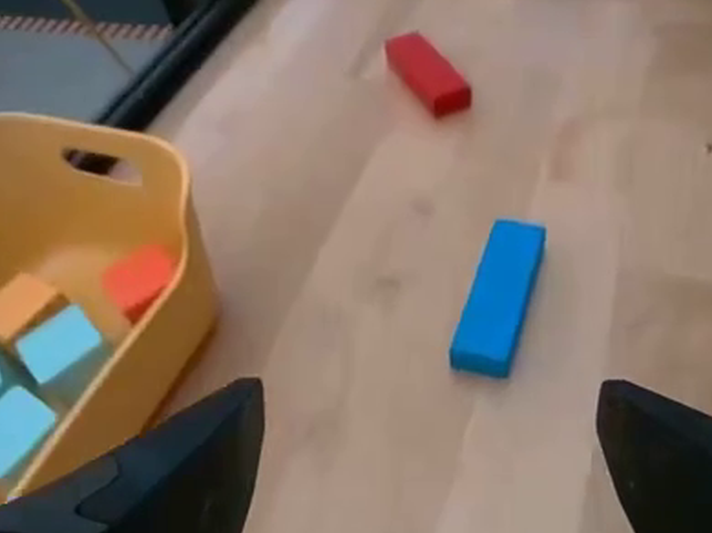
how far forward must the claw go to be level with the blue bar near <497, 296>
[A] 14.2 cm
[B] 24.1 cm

A

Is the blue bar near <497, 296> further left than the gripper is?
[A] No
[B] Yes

A

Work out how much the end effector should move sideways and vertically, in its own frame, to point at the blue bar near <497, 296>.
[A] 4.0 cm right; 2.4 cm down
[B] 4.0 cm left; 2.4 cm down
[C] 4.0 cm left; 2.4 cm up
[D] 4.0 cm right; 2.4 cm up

A

